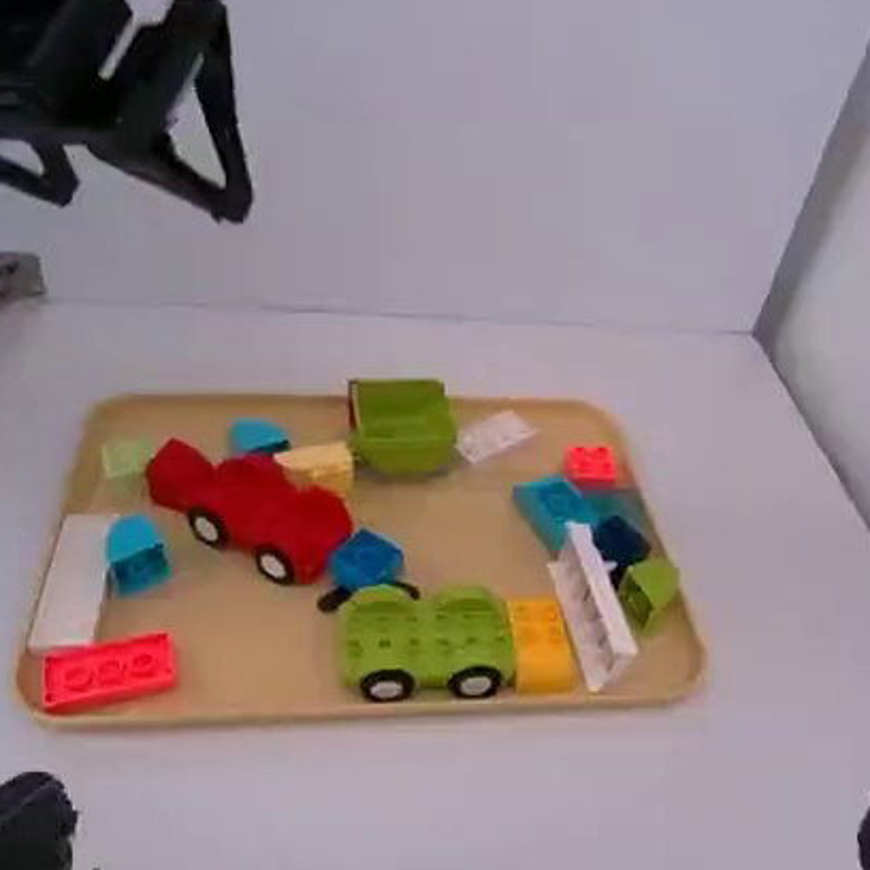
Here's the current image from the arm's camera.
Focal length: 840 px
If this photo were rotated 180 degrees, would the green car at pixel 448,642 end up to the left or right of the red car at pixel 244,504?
left

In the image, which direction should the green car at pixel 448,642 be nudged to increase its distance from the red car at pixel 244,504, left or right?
right

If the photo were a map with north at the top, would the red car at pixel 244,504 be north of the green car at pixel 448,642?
yes

